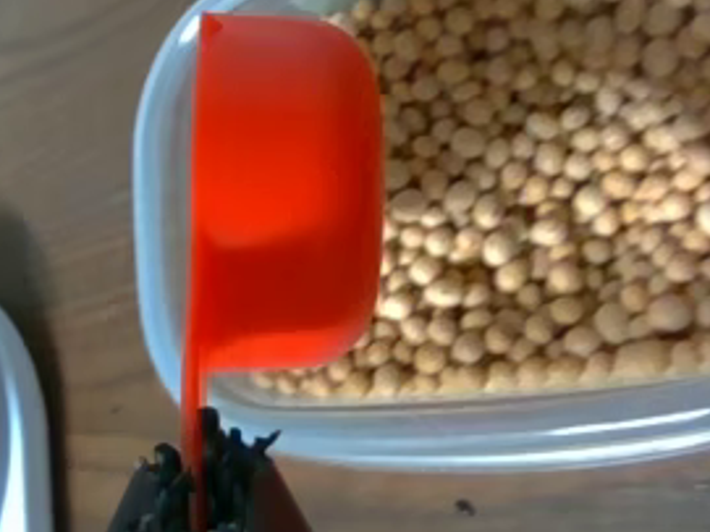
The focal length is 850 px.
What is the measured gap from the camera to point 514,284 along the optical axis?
7.65 inches

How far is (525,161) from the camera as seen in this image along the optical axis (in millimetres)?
194

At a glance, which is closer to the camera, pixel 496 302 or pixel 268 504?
pixel 268 504

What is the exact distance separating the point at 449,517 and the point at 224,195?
0.166m

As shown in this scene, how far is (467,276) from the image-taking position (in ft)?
0.652

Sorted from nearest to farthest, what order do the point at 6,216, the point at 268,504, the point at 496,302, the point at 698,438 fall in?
the point at 268,504 → the point at 698,438 → the point at 496,302 → the point at 6,216

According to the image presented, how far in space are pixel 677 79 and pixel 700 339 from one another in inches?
1.93

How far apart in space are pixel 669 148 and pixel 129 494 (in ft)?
0.430

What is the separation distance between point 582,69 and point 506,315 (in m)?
0.054

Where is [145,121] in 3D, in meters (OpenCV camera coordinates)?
(-0.057, -0.039, 0.224)

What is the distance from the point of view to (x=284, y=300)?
10.9cm

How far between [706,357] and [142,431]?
0.213 metres

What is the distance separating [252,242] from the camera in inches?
4.19

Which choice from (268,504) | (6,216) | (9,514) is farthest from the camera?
(6,216)

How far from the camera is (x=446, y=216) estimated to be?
20.0cm

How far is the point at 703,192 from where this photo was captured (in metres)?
0.175

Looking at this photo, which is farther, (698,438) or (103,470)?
(103,470)

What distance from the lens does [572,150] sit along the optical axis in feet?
0.618

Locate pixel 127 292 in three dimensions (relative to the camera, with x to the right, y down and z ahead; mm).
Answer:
(-91, 11, 331)

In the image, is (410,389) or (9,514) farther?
(9,514)

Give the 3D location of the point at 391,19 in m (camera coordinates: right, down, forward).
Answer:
(0.008, -0.058, 0.203)

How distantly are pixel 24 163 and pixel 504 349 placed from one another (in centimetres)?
27.2

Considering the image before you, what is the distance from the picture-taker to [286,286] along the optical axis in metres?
0.109
